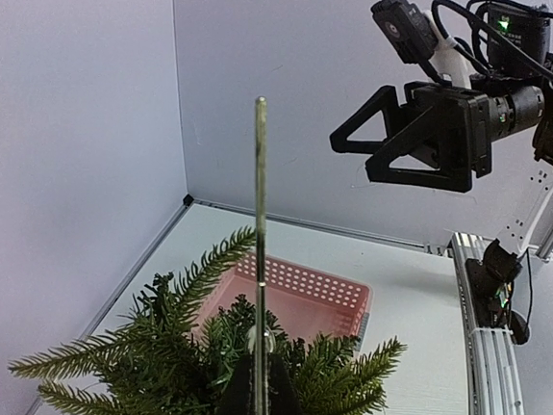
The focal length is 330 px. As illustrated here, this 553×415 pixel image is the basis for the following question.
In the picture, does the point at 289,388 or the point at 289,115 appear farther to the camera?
the point at 289,115

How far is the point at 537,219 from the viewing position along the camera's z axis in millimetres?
476

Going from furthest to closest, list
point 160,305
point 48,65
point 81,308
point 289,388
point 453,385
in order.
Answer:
1. point 81,308
2. point 453,385
3. point 48,65
4. point 160,305
5. point 289,388

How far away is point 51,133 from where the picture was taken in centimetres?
40.7

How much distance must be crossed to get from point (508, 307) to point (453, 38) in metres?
0.643

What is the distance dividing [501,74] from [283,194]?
2.115 ft

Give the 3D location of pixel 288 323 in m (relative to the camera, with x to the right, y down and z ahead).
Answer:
(0.023, 0.216, 0.589)

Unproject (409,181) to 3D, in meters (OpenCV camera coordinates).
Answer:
(0.091, -0.017, 0.213)

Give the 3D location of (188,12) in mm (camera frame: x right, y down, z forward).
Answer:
(-190, -431, 617)

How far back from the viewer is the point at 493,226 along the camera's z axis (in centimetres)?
74.1

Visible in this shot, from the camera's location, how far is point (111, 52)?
1.593ft

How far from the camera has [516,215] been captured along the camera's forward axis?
1.661 feet

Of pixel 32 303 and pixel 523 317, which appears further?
pixel 523 317

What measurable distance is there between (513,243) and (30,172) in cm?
83.6

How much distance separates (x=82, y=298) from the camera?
533 millimetres

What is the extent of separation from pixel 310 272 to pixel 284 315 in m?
0.095

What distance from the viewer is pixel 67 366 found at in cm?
11.9

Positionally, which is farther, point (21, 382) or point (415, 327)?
point (415, 327)

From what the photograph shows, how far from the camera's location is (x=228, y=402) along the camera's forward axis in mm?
67

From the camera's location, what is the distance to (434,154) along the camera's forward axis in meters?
0.237

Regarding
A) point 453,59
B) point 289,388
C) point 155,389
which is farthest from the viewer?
point 453,59

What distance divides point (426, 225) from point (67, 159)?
0.810m

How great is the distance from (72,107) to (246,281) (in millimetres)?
470
